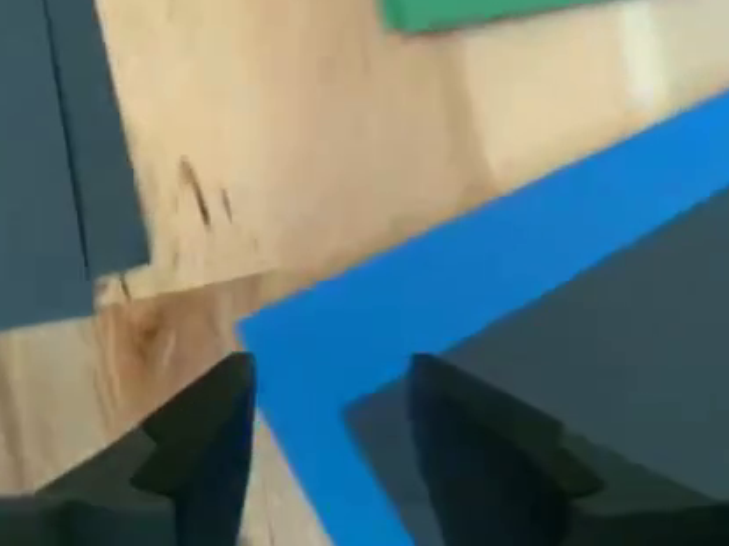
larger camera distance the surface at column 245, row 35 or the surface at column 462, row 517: The surface at column 245, row 35
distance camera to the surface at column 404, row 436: 5.1 inches
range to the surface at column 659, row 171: 5.7 inches
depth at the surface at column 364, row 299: 5.1 inches
